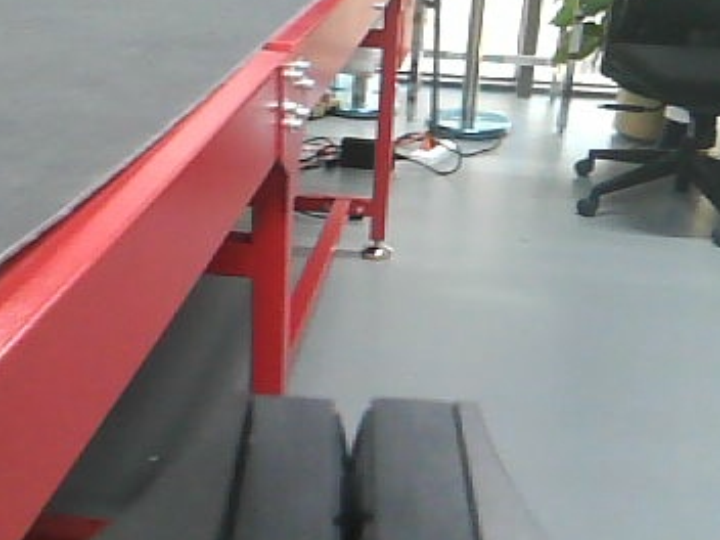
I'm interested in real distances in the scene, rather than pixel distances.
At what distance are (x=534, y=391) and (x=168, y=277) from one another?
160.1cm

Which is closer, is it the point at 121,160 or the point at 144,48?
the point at 121,160

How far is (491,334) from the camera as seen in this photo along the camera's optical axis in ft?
7.471

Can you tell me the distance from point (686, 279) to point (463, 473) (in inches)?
104.18

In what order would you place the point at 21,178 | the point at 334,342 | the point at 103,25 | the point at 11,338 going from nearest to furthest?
1. the point at 11,338
2. the point at 21,178
3. the point at 103,25
4. the point at 334,342

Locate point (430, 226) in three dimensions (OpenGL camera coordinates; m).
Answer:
(0.208, 0.129, -2.916)

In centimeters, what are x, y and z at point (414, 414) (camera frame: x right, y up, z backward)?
(0.6, -1.6, -11.4)

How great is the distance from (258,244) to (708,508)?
1037 mm

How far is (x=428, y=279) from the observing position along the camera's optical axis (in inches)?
100.33

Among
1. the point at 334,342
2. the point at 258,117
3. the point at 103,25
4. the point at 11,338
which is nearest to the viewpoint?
the point at 11,338

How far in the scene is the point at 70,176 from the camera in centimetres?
62.8

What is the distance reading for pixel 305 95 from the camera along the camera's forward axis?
0.874m

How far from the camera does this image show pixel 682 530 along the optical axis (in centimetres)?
165.0

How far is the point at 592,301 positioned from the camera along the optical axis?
8.101ft

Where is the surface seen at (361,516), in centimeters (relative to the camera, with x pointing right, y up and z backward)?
(0.0, -2.4, -9.8)

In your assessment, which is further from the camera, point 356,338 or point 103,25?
point 356,338

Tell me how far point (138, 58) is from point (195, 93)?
0.136 metres

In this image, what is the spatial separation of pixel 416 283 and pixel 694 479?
36.42 inches

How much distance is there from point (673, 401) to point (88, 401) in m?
1.779

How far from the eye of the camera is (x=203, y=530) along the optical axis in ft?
0.301

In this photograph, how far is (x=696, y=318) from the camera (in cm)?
240.5

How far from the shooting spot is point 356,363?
2123 mm

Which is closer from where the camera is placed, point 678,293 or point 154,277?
point 154,277
